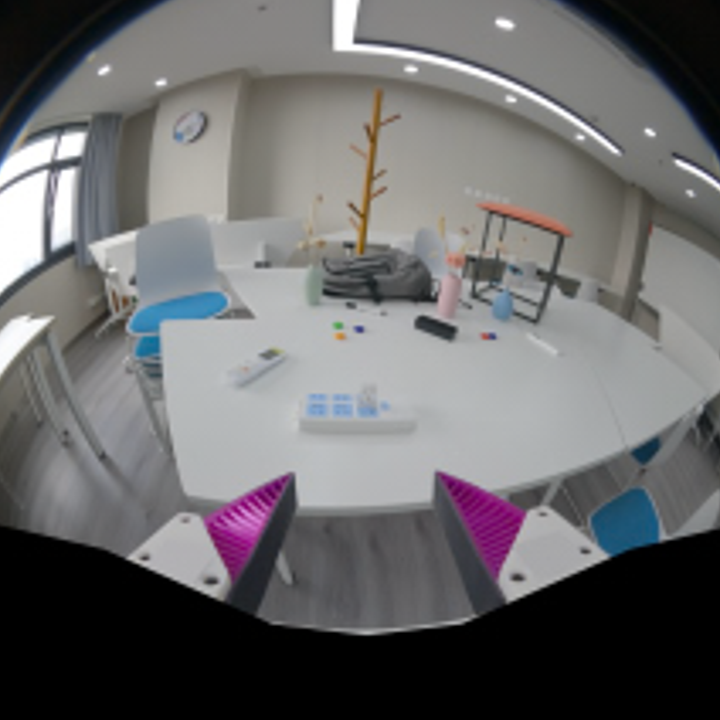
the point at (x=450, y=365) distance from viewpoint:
30.2 in
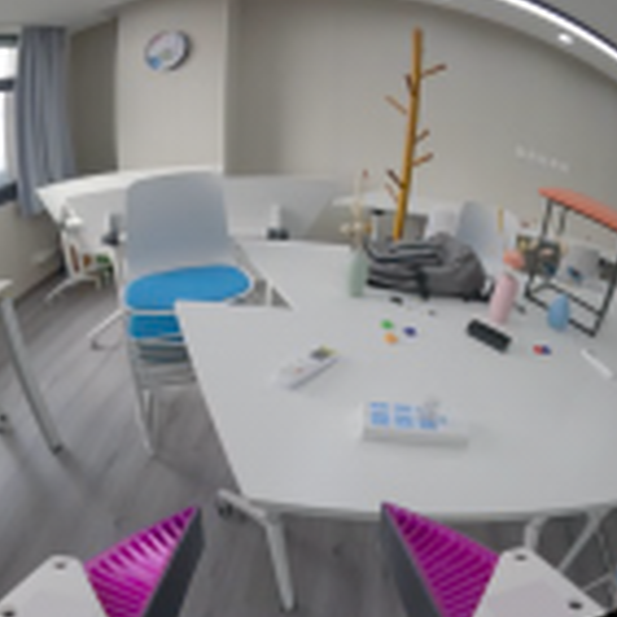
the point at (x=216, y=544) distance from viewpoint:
46.4 in
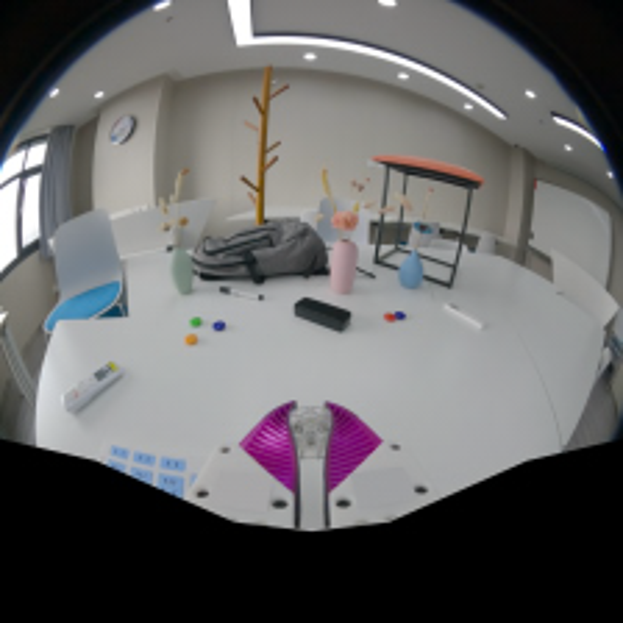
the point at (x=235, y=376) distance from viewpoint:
16.1 in
